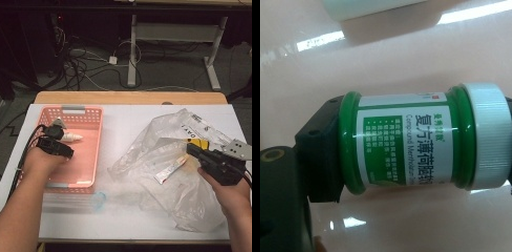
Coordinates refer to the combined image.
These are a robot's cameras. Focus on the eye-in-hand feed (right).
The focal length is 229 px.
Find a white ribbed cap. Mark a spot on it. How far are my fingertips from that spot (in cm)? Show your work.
Where the fingertips would meet: pixel (418, 116), depth ≈ 10.8 cm
White ribbed cap: pixel (490, 142), depth ≈ 6.7 cm
Forward = object depth − fingertip depth = 6.7 − 10.8 = -4.1 cm
Right of the fingertips ≈ 1.9 cm
Down from the fingertips ≈ 0.9 cm
Total distance = √(forward² + right² + down²) = √((-4.1)² + 1.9² + 0.9²) = 4.6 cm
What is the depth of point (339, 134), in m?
0.070
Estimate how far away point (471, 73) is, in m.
0.108
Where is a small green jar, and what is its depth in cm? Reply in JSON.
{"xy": [424, 142], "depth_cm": 7.4}
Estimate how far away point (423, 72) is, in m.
0.108
